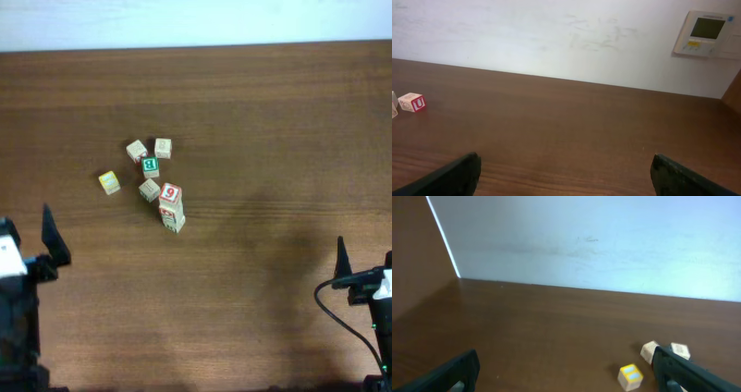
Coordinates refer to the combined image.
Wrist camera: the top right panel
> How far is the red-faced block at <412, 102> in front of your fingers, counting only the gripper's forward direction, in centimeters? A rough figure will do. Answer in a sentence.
Measured along the approach axis, the fingertips are short of the red-faced block at <412, 102> by 26cm.
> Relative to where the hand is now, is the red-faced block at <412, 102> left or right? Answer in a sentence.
In the photo, the red-faced block at <412, 102> is found to the left of the gripper.
